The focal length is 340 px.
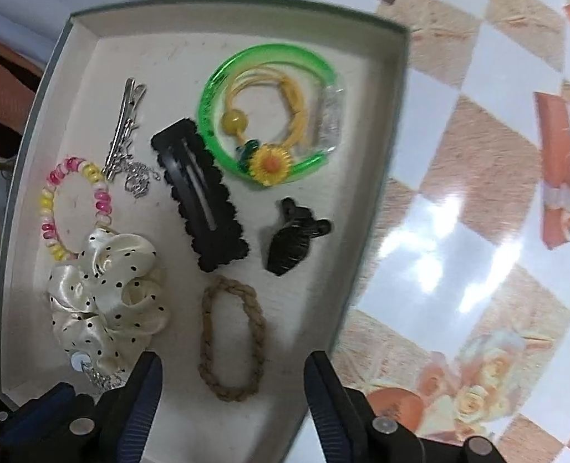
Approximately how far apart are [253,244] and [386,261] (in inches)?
2.70

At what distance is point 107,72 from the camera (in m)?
0.195

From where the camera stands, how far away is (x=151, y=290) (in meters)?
0.167

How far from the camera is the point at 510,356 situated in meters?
0.152

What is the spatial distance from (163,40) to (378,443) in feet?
0.773

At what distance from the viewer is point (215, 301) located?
175 millimetres

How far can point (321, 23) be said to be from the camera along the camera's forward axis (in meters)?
0.153

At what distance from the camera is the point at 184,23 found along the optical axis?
176 millimetres

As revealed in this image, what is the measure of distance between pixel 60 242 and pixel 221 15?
6.97 inches

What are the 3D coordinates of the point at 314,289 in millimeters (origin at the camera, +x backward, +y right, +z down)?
(-168, 15, 28)

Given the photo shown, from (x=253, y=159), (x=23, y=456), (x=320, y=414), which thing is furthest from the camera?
(x=253, y=159)

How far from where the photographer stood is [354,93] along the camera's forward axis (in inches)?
6.67

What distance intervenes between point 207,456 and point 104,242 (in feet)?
0.471

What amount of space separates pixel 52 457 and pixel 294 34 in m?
0.211

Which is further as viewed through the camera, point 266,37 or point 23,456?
point 266,37

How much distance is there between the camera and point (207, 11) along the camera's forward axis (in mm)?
162

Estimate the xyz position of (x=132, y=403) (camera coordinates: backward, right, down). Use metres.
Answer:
(-0.078, -0.041, 0.047)

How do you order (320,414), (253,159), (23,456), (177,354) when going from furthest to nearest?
1. (177,354)
2. (253,159)
3. (320,414)
4. (23,456)

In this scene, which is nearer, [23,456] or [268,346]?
[23,456]

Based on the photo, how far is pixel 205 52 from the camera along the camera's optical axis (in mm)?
183

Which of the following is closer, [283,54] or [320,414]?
[320,414]

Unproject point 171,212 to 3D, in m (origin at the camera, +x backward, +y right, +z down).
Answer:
(-0.180, -0.062, -0.011)

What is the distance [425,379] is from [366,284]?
2.45 inches
